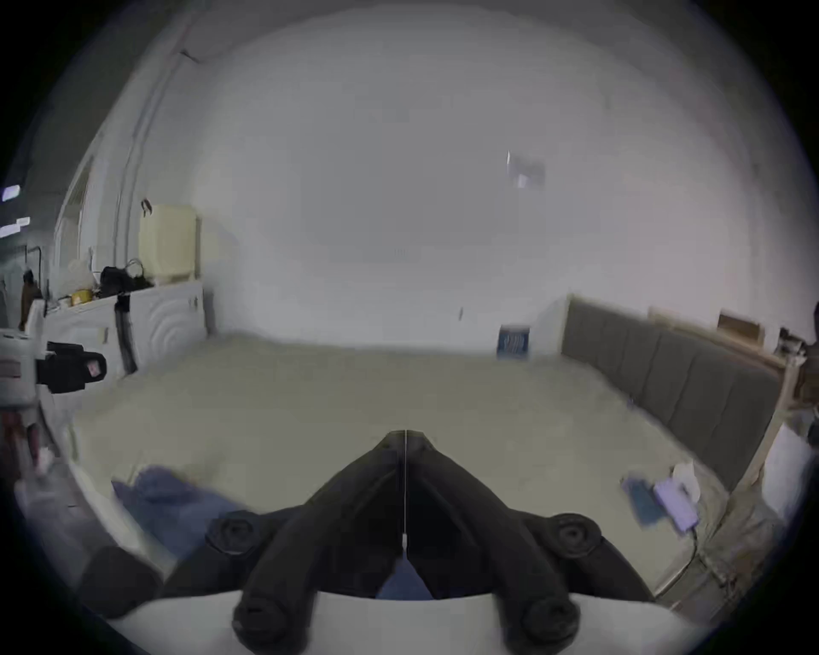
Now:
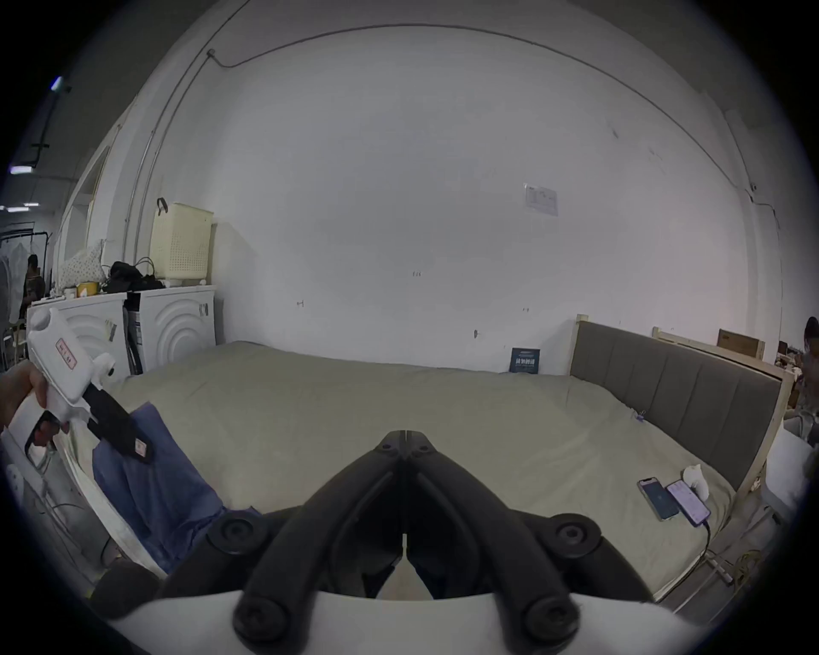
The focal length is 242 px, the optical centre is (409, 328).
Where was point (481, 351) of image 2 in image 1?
[467, 331]
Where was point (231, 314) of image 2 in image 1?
[222, 306]
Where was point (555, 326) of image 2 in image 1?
[545, 303]
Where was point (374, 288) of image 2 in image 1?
[356, 271]
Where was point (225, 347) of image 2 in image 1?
[215, 341]
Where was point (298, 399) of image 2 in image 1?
[277, 386]
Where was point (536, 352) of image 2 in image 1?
[526, 329]
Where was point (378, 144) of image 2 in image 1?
[355, 126]
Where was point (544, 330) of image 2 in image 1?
[533, 307]
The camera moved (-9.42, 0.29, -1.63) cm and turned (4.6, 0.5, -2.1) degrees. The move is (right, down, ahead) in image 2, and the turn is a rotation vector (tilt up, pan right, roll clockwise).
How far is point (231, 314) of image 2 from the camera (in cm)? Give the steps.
Match in image 1: (222, 306)
Lens distortion: too large to triangulate
Estimated depth: about 132.1 cm
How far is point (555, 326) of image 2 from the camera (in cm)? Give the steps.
Match in image 1: (545, 303)
Lens distortion: too large to triangulate
Estimated depth: about 122.2 cm
